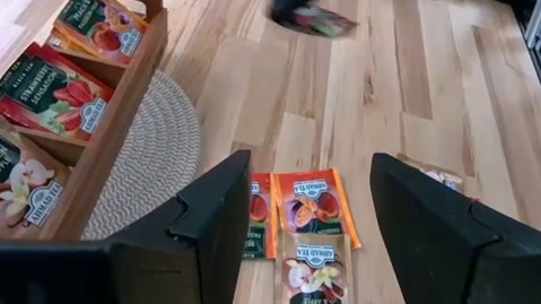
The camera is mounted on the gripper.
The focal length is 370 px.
Query: How far does the TCP still need to travel forward to reach the level of the red tea sachet at column 314, row 213 (mm)? Reply in plain English.
Result: Along where the gripper points, the separation between its tips and the red tea sachet at column 314, row 213 is 177 millimetres.
